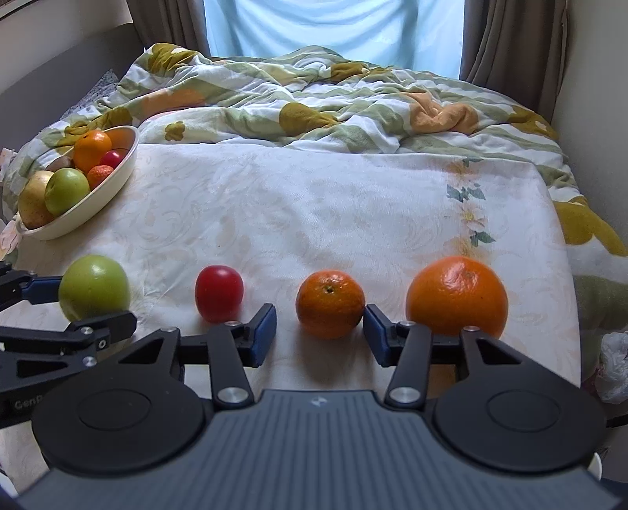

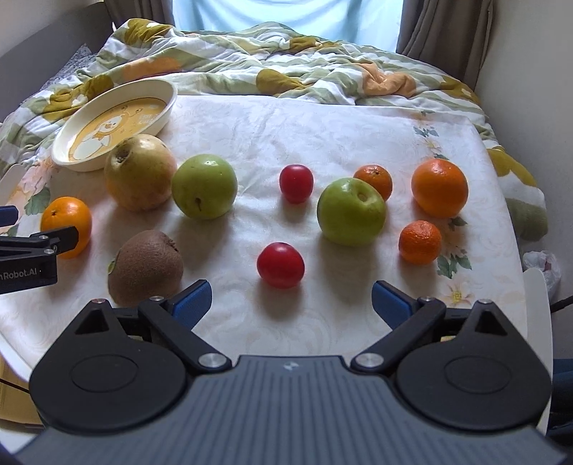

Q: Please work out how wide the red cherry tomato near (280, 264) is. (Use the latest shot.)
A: The red cherry tomato near (280, 264) measures 3.3 centimeters across.
